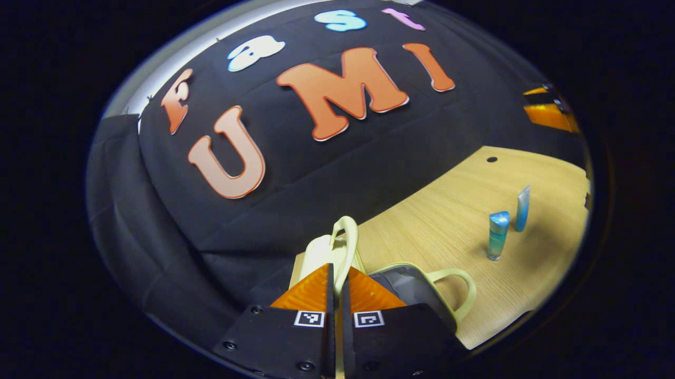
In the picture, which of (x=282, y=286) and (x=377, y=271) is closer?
(x=377, y=271)

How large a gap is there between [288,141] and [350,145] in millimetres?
209

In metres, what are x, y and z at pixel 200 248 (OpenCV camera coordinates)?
(-0.698, 0.325, 0.605)

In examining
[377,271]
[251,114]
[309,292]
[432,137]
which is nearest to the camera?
[309,292]

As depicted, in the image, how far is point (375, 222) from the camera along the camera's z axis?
657 mm

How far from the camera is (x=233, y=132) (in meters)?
0.48

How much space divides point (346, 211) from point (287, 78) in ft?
1.97

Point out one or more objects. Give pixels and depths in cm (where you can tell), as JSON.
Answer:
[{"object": "pale yellow suitcase", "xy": [316, 258]}, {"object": "blue-capped bottle", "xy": [497, 235]}, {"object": "blue tube", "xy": [522, 208]}, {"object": "wooden table", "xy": [437, 221], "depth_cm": 46.8}]

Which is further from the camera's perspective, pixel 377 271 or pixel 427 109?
pixel 427 109

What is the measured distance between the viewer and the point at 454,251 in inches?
12.98

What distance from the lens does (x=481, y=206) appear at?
38.6 cm

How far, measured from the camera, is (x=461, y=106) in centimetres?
51.9

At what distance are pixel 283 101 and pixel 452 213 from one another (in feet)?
2.22

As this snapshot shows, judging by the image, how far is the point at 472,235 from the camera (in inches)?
13.02

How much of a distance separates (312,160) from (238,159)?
11.05 inches

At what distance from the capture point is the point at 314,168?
56.9 centimetres

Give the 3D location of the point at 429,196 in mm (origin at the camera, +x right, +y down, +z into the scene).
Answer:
(369, 17, 605)

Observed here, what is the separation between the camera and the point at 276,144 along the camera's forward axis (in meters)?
0.52
